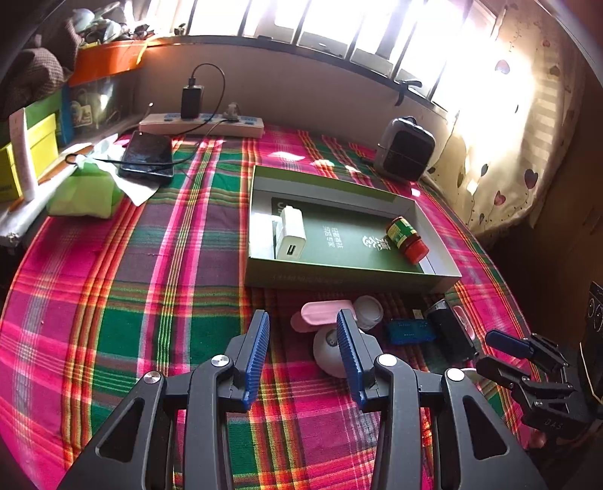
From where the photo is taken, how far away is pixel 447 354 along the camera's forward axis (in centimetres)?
18.8

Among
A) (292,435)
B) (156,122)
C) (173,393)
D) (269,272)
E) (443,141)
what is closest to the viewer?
(173,393)

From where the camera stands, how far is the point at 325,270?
6.99 inches

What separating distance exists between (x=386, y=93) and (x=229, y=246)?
1.955ft

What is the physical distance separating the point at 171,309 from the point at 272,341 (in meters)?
0.080

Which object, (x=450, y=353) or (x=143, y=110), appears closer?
(x=450, y=353)

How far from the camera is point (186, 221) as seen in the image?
0.215 meters

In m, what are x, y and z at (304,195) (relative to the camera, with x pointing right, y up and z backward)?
(0.005, 0.079, -0.291)

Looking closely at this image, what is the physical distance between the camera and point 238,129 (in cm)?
38.5

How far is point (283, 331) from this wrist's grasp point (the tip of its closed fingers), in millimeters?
45

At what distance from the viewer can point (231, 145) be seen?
360mm

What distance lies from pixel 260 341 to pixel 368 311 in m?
0.111

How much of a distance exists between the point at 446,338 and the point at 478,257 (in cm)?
28.4

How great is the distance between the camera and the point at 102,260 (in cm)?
15.4

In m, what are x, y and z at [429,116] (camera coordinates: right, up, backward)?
(0.390, 0.425, -0.534)

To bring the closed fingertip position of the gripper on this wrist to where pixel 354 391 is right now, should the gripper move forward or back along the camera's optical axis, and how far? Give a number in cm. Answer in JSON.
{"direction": "back", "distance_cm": 5.8}

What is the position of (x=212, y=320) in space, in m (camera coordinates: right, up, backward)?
(-0.065, -0.047, -0.157)

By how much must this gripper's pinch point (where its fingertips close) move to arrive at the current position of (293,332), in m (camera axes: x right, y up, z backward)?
(-0.006, -0.023, -0.039)

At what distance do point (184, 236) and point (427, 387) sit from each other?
0.218 m

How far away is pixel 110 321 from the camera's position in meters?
0.126

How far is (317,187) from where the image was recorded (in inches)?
11.28

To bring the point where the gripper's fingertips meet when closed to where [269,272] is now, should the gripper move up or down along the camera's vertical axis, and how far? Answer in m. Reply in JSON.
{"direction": "up", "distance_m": 0.023}

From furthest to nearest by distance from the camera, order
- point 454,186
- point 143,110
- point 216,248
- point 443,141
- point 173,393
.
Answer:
point 454,186 → point 443,141 → point 143,110 → point 216,248 → point 173,393

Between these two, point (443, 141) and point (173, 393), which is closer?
point (173, 393)

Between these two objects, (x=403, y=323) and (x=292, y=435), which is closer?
(x=292, y=435)

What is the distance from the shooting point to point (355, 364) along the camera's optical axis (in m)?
0.078

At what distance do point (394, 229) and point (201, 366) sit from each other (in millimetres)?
259
